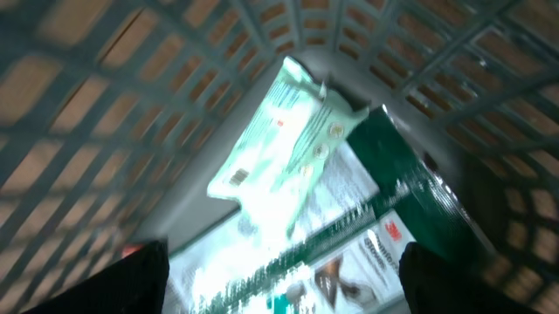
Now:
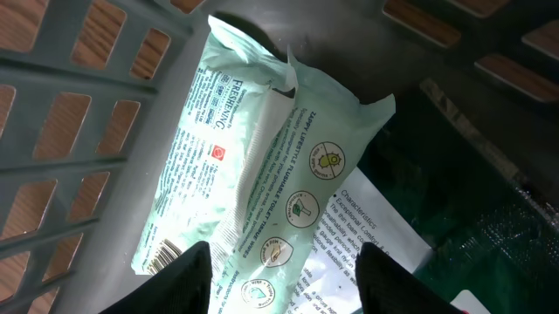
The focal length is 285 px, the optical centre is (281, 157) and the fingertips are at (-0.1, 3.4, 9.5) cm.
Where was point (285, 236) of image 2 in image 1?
[311, 162]
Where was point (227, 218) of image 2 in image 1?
[282, 155]
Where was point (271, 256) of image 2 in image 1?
[303, 172]
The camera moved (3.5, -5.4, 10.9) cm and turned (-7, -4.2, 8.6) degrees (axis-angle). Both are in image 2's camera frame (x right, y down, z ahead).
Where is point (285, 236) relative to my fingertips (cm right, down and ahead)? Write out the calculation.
In image 1: (311, 162)
Lens distortion: small
Corrected for the turn = (311, 162) rotated by (7, 4.2, -8.6) degrees = (330, 121)
Shift in y = 121 − 236 = -115 px
Pixels from centre = 121 − 157 = -36 px
Depth = (focal length × move down − pixels from centre × move ahead) / shift = (285 × (-5.4) − (-36) × 10.9) / (-115) = (-1539 − (-392.4)) / (-115) = -1146.6 / (-115) = 10.0 cm
Right of the camera = (x − centre x) × depth / focal length = (285 − 281) × 10.0 / 285 = 0.1 cm
Down from the camera = (y − centre y) × depth / focal length = (236 − 157) × 10.0 / 285 = 2.8 cm
From the fingertips = (right, down, depth) − fingertips = (0.1, 2.8, 10.0) − (-0.1, 3.4, 9.5) = (0.2, -0.6, 0.5) cm
Would the fingertips close on that exact spot? maybe
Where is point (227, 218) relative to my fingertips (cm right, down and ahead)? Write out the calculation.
In image 1: (282, 155)
Lens distortion: small
Corrected for the turn = (282, 155) rotated by (7, 4.2, -8.6) degrees = (300, 118)
Shift in y = 118 − 218 = -100 px
Pixels from centre = 118 − 157 = -39 px
Depth = (focal length × move down − pixels from centre × move ahead) / shift = (285 × (-5.4) − (-39) × 10.9) / (-100) = (-1539 − (-425.1)) / (-100) = -1113.9 / (-100) = 11.1 cm
Right of the camera = (x − centre x) × depth / focal length = (227 − 281) × 11.1 / 285 = -2.1 cm
Down from the camera = (y − centre y) × depth / focal length = (218 − 157) × 11.1 / 285 = 2.4 cm
From the fingertips = (right, down, depth) − fingertips = (-2.1, 2.4, 11.1) − (-0.1, 3.4, 9.5) = (-2.0, -1.0, 1.6) cm
Would the fingertips close on that exact spot? no
